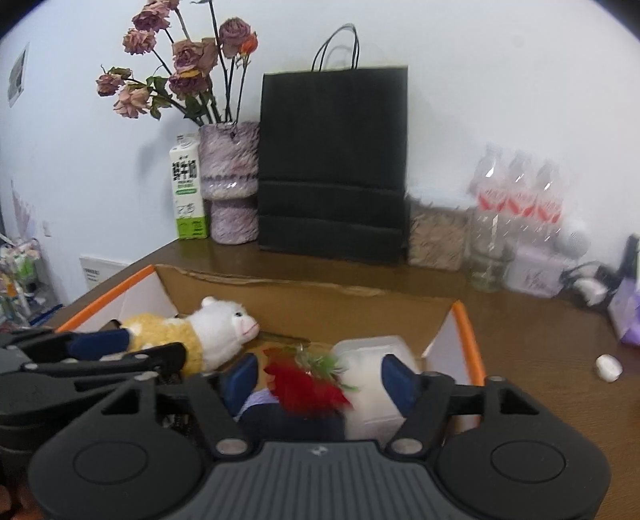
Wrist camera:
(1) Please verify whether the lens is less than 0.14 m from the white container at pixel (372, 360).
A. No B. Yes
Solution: A
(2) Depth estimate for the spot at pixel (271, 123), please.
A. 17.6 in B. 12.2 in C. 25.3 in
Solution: A
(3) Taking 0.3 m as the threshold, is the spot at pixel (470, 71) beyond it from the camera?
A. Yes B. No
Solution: A
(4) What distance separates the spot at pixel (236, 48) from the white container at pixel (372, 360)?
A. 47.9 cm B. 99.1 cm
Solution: A
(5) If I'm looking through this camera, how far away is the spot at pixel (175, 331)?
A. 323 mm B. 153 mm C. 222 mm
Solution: C
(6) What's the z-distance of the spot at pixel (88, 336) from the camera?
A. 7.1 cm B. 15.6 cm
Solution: B
